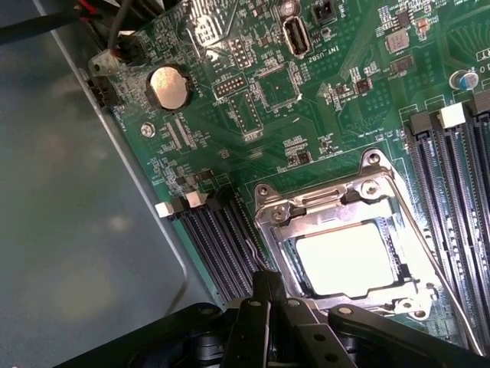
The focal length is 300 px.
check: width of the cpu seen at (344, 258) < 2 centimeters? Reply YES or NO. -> NO
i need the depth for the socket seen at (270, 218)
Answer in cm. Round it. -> 16
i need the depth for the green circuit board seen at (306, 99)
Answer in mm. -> 137
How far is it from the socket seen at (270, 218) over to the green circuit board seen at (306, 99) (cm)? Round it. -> 6
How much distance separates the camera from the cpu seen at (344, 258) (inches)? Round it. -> 6
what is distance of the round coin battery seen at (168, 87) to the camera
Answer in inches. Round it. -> 6
